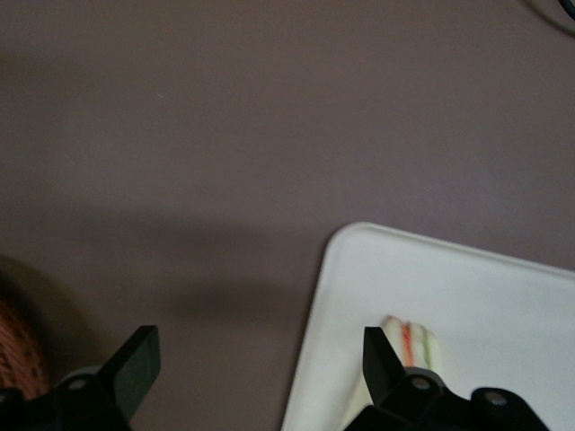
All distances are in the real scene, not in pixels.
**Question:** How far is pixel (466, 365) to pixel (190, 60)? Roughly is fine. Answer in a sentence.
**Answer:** The direct distance between pixel (466, 365) and pixel (190, 60) works out to 0.38 meters.

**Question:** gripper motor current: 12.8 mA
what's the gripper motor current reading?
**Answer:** 12.8 mA

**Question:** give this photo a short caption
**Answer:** gripper above a white tray

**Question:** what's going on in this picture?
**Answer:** a black gripper is over a brownish-grey surface, with a white tray holding a pale striped item on the right and part of a reddish-brown woven object on the left.

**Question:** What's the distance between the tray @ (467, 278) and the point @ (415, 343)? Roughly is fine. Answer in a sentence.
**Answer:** A string stretched from the tray @ (467, 278) to the point @ (415, 343) would measure 0.08 meters.

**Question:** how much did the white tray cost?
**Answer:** can't tell from a photo

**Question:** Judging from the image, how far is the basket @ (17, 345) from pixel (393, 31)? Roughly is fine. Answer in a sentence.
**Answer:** The distance separating the basket @ (17, 345) and pixel (393, 31) is roughly 0.41 meters.

